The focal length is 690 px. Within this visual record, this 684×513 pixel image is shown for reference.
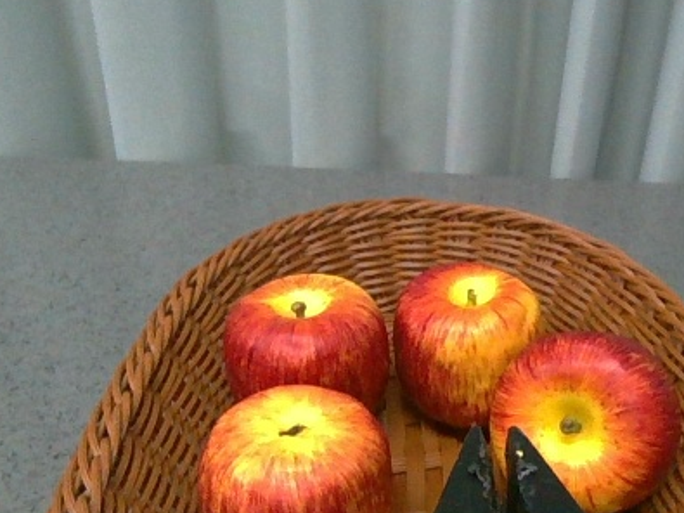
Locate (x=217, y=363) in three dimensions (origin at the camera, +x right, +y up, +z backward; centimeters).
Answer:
(-5.7, -5.0, -32.9)

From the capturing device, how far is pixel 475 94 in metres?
0.611

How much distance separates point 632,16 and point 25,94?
55.7cm

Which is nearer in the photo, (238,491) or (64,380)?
(238,491)

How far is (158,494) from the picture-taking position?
0.254 metres

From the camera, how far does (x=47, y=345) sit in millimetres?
412

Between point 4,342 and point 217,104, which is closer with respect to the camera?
point 4,342

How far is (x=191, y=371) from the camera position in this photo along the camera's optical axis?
0.309m

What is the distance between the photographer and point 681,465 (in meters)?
0.255

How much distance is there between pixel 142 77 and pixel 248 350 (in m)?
0.428

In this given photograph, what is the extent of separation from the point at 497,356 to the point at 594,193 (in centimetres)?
36.9

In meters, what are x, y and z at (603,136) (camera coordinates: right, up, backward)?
(0.247, 0.114, -0.635)

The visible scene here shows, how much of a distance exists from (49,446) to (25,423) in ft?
0.078

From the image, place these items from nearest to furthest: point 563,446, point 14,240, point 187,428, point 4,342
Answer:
point 563,446 → point 187,428 → point 4,342 → point 14,240

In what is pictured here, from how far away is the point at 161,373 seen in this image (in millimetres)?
291

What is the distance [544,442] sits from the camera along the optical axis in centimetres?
24.1

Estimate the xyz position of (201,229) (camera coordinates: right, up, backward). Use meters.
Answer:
(-0.105, 0.020, -0.541)

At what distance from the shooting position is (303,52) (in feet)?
1.982

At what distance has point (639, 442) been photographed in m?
0.225

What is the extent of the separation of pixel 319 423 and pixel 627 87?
0.513 metres

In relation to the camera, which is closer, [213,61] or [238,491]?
[238,491]

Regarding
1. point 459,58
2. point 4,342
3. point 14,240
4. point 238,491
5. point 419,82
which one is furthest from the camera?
point 419,82

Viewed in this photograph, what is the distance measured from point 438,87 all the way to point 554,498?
59.0 centimetres
